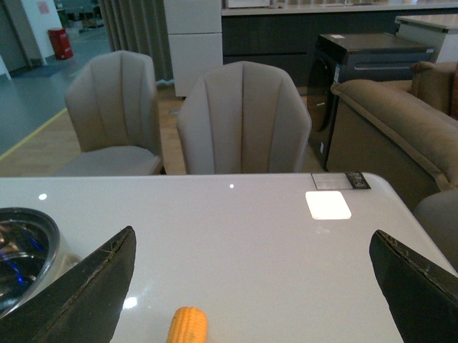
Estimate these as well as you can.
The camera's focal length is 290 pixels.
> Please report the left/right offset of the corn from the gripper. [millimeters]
62 millimetres to the left
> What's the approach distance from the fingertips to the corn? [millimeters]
145 millimetres
